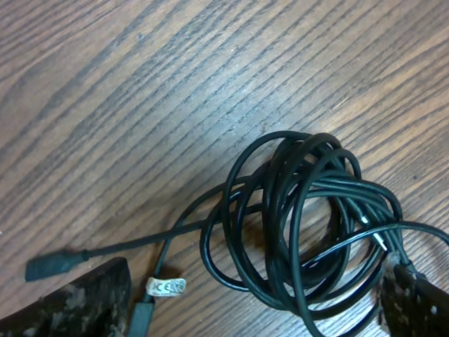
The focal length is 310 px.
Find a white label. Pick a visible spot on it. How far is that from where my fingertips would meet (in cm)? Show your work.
Where the fingertips would meet: pixel (257, 276), depth ≈ 9.5 cm
White label: pixel (168, 286), depth ≈ 17.3 cm
Ahead = object depth − fingertip depth = 17.3 − 9.5 = 7.8 cm
Right of the fingertips ≈ -5.2 cm
Down from the fingertips ≈ 3.4 cm
Straight-line distance = √(ahead² + right² + down²) = √(7.8² + (-5.2)² + 3.4²) = 10.0 cm
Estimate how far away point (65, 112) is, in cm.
17.1
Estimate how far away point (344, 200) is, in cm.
17.1
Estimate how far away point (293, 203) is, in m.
0.149
